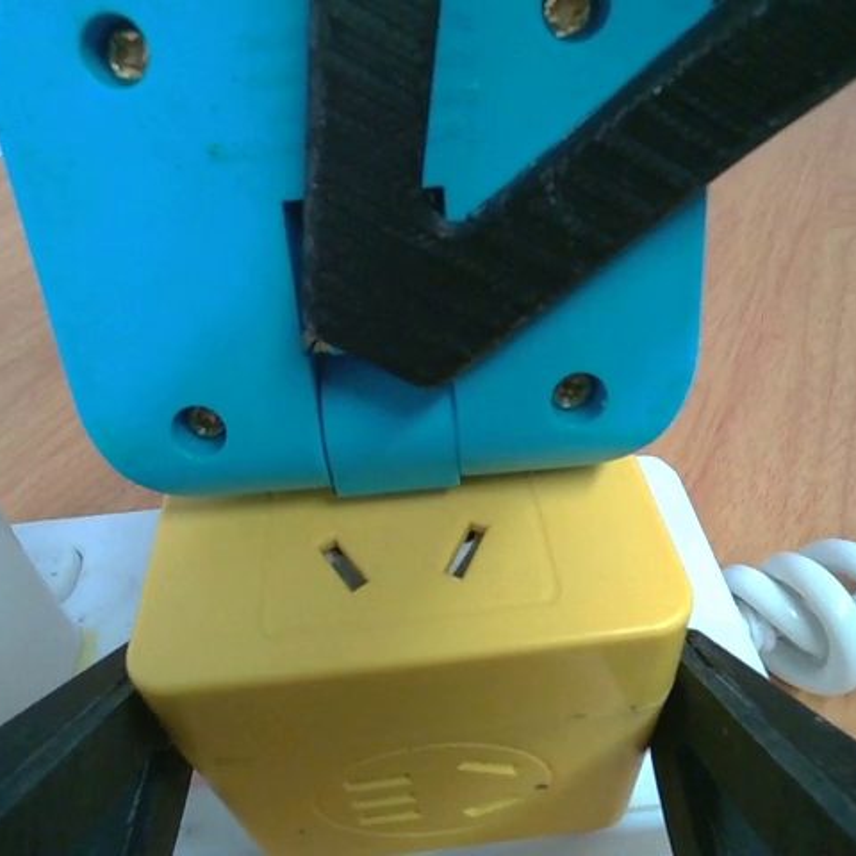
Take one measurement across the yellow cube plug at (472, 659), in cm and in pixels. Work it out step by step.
True span ≈ 5.4 cm
Edges: (140, 689), (681, 641)
Span in pixels = √((681 - 140)² + (689 - 641)²) = 543 px
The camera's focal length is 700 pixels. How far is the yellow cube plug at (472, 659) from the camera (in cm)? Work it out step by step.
Depth = focal length × true span / span in pixels = 700 × 5.4 / 543 = 7.0 cm
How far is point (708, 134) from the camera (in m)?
0.053
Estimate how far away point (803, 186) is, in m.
0.314
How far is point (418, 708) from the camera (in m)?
0.073
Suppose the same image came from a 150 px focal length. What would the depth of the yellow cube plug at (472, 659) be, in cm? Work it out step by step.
Depth = focal length × true span / span in pixels = 150 × 5.4 / 543 = 1.5 cm
